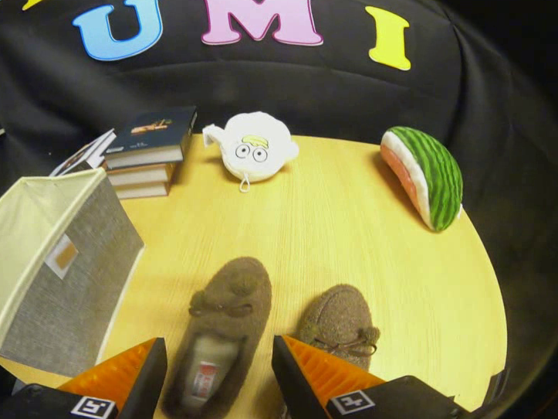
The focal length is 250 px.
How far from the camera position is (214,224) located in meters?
0.419

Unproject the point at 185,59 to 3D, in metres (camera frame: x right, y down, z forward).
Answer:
(-0.243, -0.543, 0.610)

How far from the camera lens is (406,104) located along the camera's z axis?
772 millimetres

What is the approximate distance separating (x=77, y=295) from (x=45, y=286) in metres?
0.054

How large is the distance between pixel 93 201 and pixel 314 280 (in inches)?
12.22

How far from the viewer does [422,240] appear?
1.315 ft

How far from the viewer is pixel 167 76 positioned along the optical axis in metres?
0.642

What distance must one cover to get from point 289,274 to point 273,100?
0.644 metres

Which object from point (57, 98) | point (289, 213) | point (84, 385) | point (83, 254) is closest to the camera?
point (84, 385)

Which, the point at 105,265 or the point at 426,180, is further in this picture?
the point at 426,180

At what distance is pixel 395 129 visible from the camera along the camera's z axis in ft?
1.691

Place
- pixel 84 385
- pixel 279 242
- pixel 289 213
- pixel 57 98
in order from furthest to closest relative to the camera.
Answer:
pixel 57 98
pixel 289 213
pixel 279 242
pixel 84 385

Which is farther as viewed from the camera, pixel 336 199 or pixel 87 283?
pixel 336 199

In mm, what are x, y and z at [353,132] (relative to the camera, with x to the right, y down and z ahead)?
(274, -314, 844)

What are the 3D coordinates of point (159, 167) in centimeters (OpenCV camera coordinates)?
(-21.4, -9.5, 42.4)

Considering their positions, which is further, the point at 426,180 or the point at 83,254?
the point at 426,180

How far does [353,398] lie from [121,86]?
3.110 ft

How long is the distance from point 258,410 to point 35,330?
258 millimetres

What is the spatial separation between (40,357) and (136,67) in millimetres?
872

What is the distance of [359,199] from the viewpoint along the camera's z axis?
1.600ft

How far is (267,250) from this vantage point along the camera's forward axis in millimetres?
379

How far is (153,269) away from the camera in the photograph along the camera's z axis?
333mm

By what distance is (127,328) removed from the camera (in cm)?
25.2
